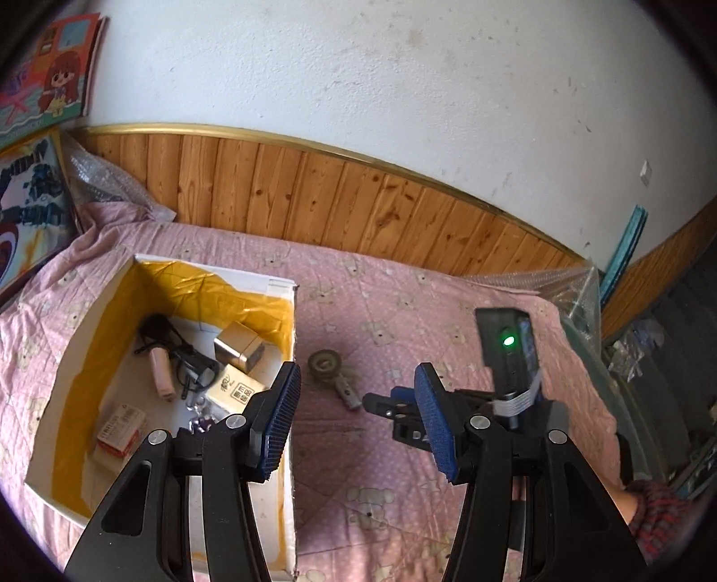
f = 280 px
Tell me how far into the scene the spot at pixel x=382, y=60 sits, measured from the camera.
0.393m.
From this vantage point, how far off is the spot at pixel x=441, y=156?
0.540m.
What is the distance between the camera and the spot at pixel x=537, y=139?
0.504m.
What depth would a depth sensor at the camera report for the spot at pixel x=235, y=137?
0.458m.
